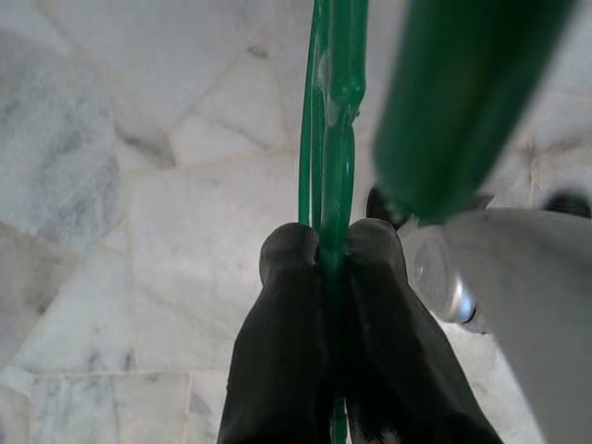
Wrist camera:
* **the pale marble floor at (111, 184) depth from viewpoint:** 64.8 centimeters.
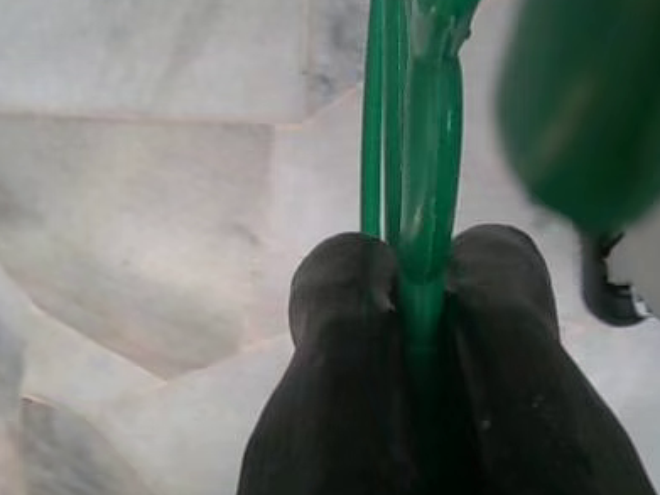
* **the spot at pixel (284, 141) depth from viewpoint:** 62.1 centimeters.
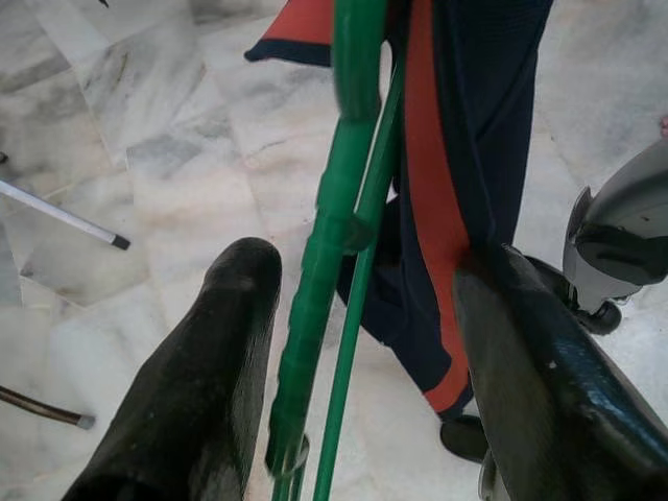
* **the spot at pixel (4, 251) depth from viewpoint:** 96.9 centimeters.
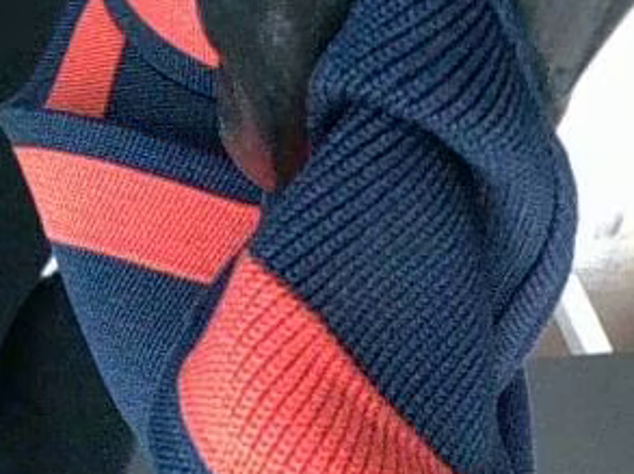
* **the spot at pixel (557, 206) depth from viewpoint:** 6.6 centimeters.
